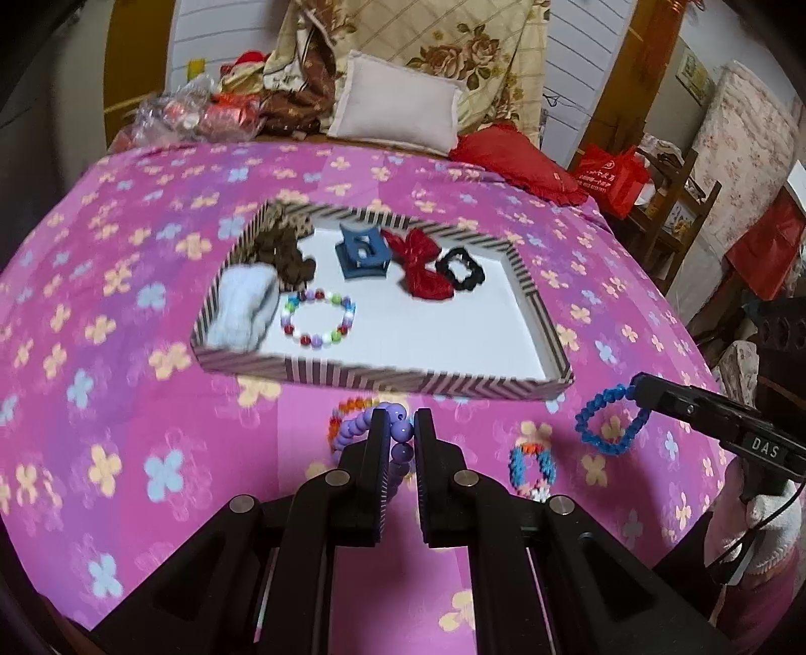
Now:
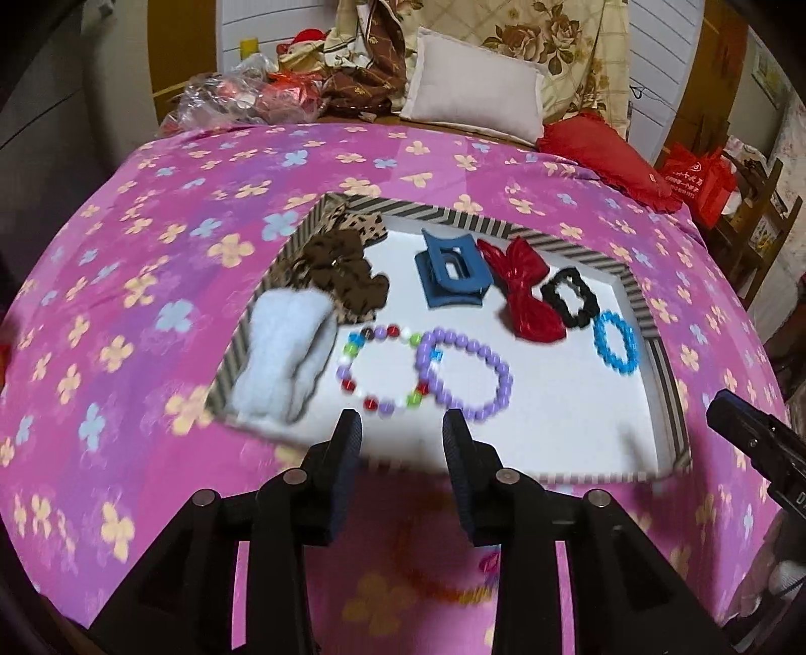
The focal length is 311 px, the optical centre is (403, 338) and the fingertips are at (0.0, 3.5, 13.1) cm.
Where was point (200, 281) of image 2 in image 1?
[171, 270]
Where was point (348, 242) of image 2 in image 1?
[286, 235]
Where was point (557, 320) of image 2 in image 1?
[446, 285]
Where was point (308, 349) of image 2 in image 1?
[261, 303]
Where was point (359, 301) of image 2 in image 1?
[294, 274]
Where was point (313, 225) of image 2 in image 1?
[258, 225]
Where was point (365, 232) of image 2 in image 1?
[297, 229]
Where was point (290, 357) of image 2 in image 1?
[249, 306]
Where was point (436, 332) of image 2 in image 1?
[351, 294]
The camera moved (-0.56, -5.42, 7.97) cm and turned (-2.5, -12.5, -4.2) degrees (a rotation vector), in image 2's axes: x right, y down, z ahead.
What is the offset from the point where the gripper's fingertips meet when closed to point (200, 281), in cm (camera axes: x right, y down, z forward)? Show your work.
Same point in image 1: (171, 270)
Lens distortion: too large to triangulate
Estimated depth ≈ 23.5 cm
Right of the camera ≈ -18.4 cm
Down from the camera ≈ -5.2 cm
Offset = (right, down, depth) − fingertips = (-18.4, -5.2, 23.5) − (0.0, 3.5, 13.1) = (-18.4, -8.7, 10.4) cm
Between the fingers? no
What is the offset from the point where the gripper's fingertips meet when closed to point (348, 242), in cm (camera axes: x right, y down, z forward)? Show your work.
Same point in image 1: (286, 235)
Lens distortion: too large to triangulate
Estimated depth ≈ 23.5 cm
Right of the camera ≈ -4.3 cm
Down from the camera ≈ -7.6 cm
Offset = (right, down, depth) − fingertips = (-4.3, -7.6, 23.5) − (0.0, 3.5, 13.1) = (-4.3, -11.1, 10.4) cm
Between the fingers? no
